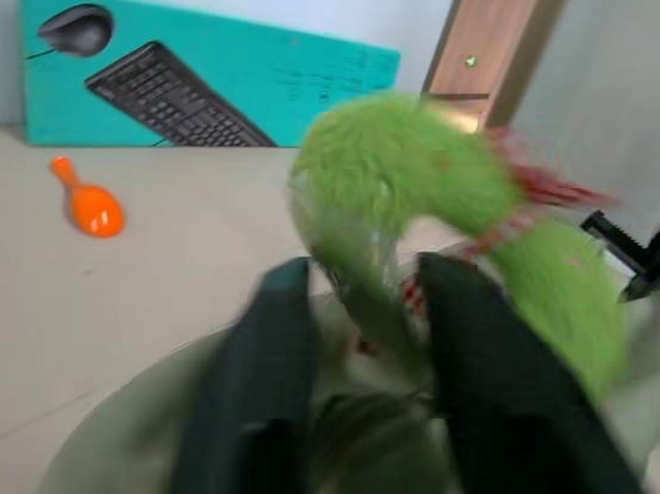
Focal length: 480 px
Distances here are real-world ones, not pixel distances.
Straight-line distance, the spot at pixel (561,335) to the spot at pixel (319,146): 68 mm.
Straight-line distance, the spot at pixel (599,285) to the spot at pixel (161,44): 563 mm.
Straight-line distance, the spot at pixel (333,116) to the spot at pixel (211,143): 570 mm.
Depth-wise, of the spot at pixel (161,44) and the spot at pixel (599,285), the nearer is the spot at pixel (599,285).
